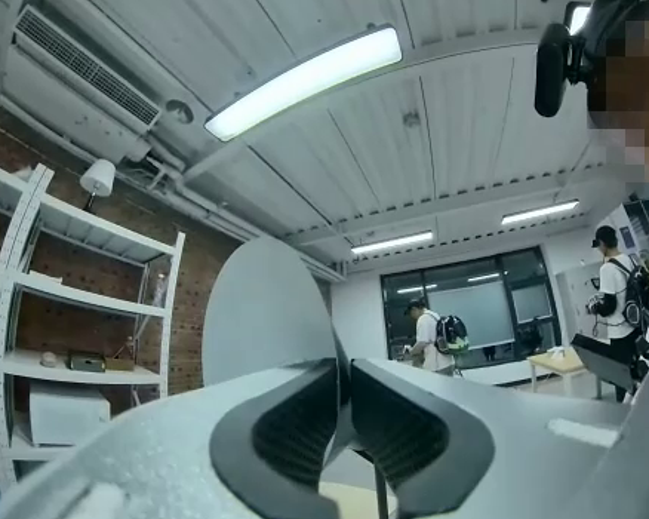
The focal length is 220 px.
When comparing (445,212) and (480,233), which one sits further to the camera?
(480,233)

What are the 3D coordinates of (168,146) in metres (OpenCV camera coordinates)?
(-1.460, -1.036, 1.715)

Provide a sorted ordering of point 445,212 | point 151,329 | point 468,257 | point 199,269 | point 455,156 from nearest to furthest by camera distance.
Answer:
point 151,329, point 455,156, point 199,269, point 445,212, point 468,257

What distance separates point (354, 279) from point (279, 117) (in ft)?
12.79

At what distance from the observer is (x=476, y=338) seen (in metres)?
3.59

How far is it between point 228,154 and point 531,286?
17.240 ft

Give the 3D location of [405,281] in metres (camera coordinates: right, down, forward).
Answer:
(1.708, 0.463, 4.548)

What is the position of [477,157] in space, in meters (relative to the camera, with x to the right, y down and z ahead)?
(1.559, -1.039, 1.870)

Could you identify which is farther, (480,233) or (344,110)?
(480,233)

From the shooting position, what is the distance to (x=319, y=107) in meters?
1.30

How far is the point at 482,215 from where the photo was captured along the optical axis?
3.00m

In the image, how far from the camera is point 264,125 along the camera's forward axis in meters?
1.42

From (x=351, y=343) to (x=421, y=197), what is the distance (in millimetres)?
3217

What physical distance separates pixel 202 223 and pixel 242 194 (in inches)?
22.40

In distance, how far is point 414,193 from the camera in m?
2.51

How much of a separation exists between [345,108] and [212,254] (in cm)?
204.6

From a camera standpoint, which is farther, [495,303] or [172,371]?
[495,303]

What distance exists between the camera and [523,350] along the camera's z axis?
3.11 meters

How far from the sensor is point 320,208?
9.370 feet

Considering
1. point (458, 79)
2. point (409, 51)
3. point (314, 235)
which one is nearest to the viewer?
point (409, 51)

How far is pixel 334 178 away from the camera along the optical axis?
229.5 centimetres

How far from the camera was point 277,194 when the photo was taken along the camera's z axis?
8.431ft

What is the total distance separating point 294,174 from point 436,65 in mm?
1618
